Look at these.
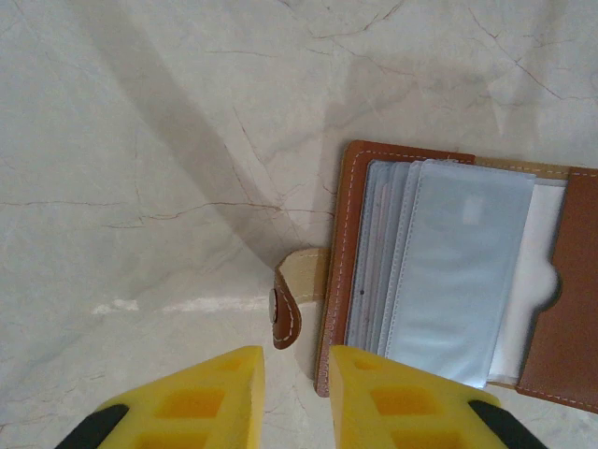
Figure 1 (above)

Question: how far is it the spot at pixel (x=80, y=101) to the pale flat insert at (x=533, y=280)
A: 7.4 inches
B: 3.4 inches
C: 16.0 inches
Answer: A: 7.4 inches

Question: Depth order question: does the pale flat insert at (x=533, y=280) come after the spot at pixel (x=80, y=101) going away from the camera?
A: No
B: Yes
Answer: B: Yes

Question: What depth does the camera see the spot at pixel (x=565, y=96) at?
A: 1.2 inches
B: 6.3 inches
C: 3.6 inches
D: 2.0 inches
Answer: B: 6.3 inches

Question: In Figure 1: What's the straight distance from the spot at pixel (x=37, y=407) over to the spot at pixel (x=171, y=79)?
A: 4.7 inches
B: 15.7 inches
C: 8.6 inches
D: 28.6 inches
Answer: A: 4.7 inches

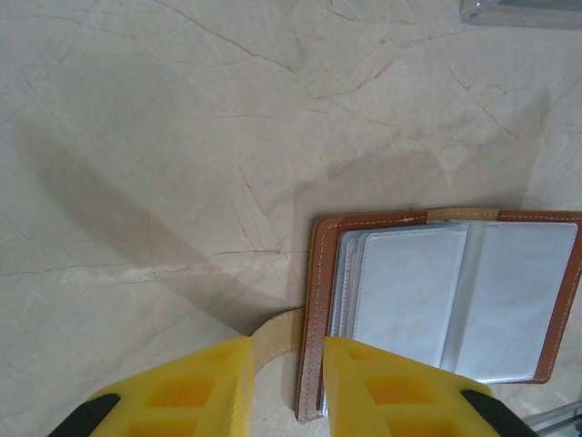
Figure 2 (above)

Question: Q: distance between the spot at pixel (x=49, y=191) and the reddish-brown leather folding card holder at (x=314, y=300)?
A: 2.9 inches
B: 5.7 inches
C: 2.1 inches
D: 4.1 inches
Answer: D: 4.1 inches

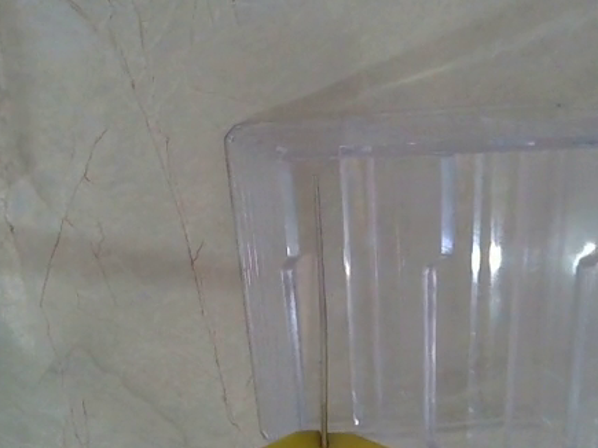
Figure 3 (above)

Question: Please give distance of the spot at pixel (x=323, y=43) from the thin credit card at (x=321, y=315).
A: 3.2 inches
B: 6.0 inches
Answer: A: 3.2 inches

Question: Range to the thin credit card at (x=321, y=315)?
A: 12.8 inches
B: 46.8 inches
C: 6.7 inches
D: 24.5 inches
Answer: C: 6.7 inches

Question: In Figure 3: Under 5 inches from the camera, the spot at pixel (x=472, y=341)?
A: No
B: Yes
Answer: A: No

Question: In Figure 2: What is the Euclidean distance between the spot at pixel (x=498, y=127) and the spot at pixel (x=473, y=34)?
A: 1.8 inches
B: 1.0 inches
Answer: A: 1.8 inches

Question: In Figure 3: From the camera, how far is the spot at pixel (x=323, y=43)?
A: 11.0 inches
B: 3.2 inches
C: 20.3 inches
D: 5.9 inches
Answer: D: 5.9 inches

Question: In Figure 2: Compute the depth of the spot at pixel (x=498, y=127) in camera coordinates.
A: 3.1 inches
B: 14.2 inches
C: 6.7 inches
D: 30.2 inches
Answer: C: 6.7 inches

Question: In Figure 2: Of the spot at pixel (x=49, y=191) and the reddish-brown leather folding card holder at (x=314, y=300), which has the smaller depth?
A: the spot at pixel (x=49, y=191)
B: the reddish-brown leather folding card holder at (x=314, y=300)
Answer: A: the spot at pixel (x=49, y=191)

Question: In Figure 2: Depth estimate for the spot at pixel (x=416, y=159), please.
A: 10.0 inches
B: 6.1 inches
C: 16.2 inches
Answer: B: 6.1 inches

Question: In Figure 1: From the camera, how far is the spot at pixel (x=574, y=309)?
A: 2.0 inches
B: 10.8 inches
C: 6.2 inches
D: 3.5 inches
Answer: C: 6.2 inches

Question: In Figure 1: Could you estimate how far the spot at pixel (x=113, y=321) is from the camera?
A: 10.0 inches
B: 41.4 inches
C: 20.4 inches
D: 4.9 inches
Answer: D: 4.9 inches

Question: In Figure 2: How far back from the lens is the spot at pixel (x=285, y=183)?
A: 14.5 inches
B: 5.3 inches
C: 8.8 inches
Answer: B: 5.3 inches

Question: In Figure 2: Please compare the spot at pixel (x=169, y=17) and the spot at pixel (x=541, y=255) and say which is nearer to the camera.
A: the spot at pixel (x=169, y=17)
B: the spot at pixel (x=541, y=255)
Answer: A: the spot at pixel (x=169, y=17)

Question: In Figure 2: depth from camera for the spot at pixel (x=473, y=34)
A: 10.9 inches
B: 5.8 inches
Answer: B: 5.8 inches

